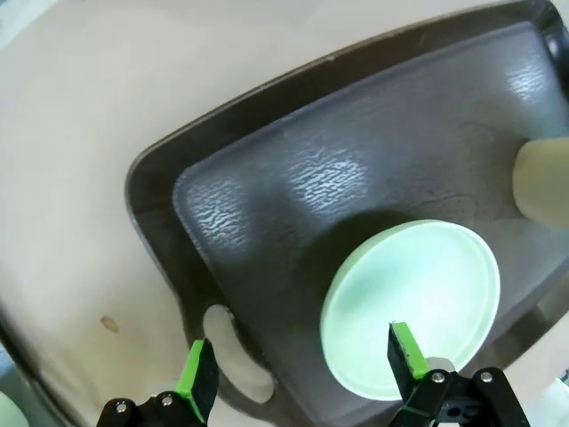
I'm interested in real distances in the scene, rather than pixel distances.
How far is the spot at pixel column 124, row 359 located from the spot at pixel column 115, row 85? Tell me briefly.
~18.0cm
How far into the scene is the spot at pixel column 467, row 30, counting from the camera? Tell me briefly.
Roughly 17.2cm from the viewpoint.
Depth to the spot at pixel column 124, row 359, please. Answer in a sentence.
It's roughly 19.3cm from the lens.
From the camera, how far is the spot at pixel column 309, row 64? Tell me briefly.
Estimated at 17.0cm.
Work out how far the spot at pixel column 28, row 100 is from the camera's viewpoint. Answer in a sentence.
I'd estimate 15.1cm.
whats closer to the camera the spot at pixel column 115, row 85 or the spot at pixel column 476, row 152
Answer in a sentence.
The spot at pixel column 115, row 85 is closest.
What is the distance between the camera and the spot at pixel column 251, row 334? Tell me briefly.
19.8cm from the camera.
